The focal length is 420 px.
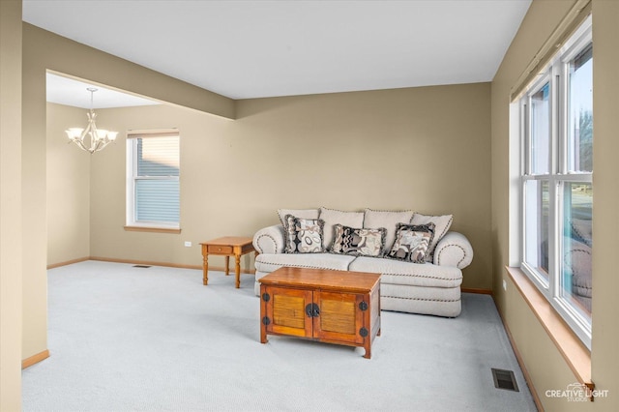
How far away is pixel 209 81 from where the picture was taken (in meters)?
5.22

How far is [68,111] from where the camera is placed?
6941 mm

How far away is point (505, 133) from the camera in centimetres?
400

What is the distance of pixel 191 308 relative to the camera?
4.59m

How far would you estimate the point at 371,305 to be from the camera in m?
3.32

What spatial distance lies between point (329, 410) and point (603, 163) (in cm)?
192

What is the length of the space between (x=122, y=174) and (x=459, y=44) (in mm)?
5679

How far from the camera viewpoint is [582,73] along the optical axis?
7.11ft

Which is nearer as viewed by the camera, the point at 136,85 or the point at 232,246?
the point at 136,85

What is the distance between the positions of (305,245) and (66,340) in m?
2.72

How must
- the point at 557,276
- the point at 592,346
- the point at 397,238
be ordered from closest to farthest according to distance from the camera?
the point at 592,346
the point at 557,276
the point at 397,238

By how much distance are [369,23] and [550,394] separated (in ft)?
9.12

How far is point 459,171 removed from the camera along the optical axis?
5.39m

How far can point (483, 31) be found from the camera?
3.52 meters

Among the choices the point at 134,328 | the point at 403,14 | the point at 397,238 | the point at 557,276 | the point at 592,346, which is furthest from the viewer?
the point at 397,238

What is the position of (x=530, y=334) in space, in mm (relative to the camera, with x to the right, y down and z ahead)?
(1441, 836, 2762)

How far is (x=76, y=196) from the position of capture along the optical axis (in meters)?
7.15

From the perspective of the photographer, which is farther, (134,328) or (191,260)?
(191,260)

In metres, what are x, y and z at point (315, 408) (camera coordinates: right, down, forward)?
(0.04, 1.21, 2.52)

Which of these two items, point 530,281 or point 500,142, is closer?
point 530,281

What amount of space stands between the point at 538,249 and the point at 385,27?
2.13 metres

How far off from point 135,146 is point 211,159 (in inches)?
62.0

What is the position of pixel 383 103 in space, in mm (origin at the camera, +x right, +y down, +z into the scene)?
(992, -1382, 5680)
